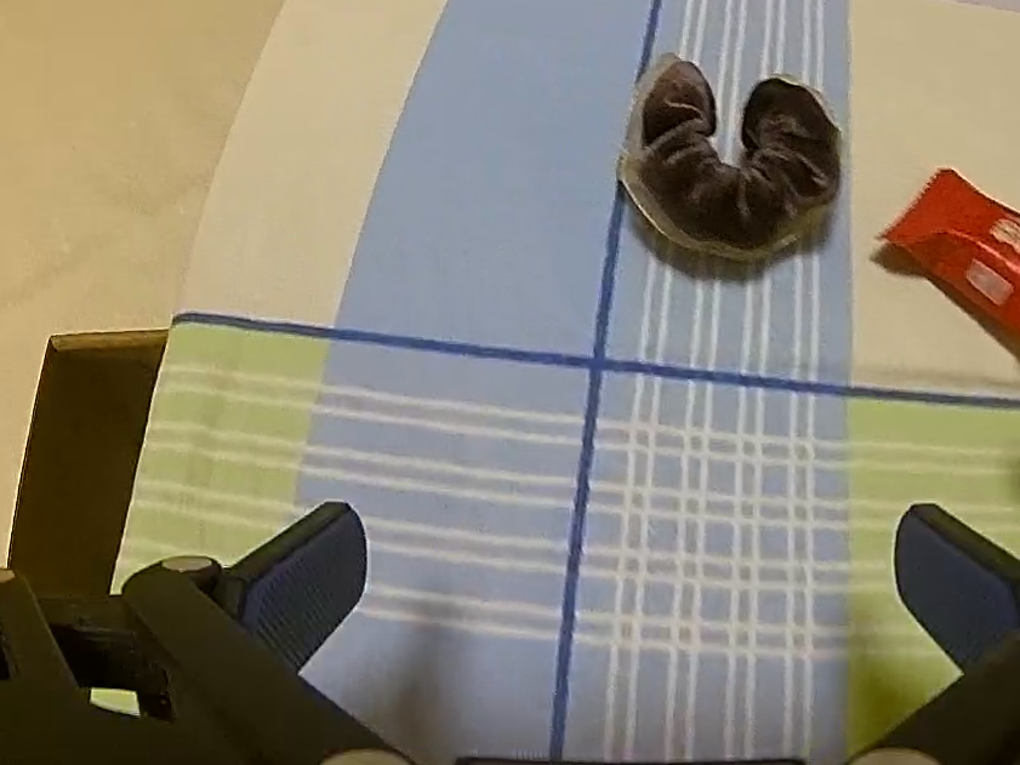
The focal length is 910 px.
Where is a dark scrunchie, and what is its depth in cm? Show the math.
Location: (758, 201)
Edge pixels: (641, 144), (839, 178)
Size in the image = √((839 - 641)² + (178 - 144)²) = 201 px
Physical size ≈ 5.5 cm
Distance from the camera = focal length · physical size / size in the image = 910 · 5.5 / 201 = 24.9 cm
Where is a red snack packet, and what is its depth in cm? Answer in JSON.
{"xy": [980, 251], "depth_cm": 24.7}
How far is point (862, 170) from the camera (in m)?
0.286
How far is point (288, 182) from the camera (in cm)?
26.8
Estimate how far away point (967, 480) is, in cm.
23.7
